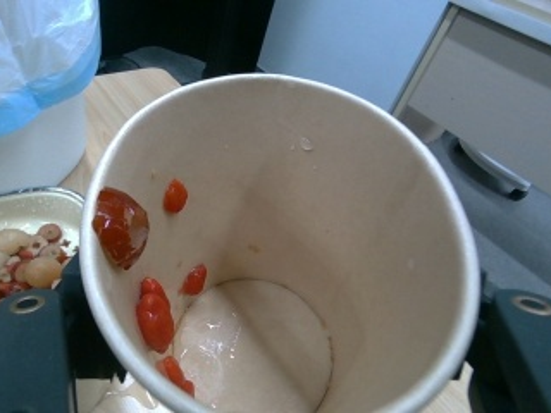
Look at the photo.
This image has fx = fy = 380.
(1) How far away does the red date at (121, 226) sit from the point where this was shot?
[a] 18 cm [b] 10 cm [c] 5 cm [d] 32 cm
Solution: [b] 10 cm
